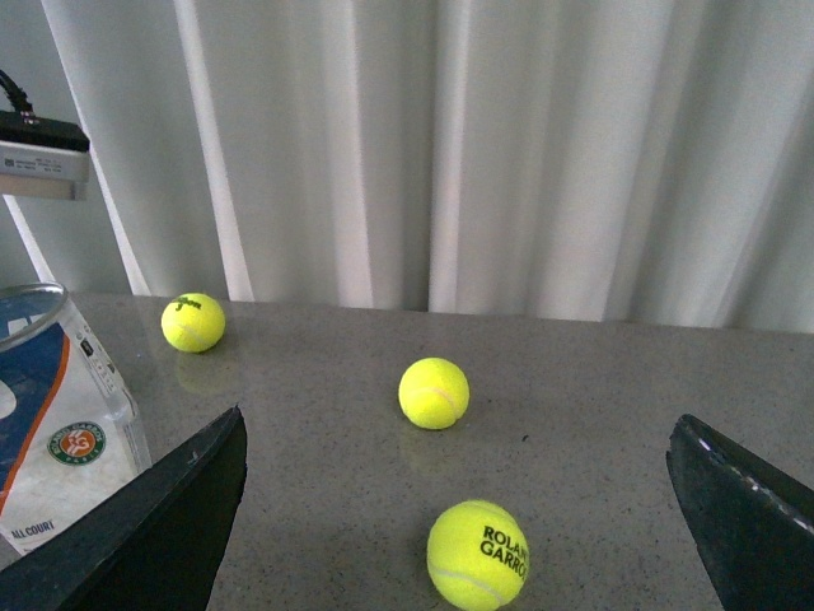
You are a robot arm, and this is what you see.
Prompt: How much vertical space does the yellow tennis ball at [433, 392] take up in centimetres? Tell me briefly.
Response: I'd say 6.3 centimeters.

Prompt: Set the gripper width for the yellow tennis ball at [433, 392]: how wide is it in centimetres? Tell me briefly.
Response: Around 6.6 centimeters across.

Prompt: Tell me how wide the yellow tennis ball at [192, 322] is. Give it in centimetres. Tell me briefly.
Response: 6.8 centimeters

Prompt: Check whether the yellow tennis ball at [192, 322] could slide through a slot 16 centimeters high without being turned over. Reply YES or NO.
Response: YES

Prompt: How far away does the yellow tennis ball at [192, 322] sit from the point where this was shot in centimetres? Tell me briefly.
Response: 57.5 centimeters.

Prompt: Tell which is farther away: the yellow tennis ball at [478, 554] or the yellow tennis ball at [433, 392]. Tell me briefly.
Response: The yellow tennis ball at [433, 392] lies farther out.

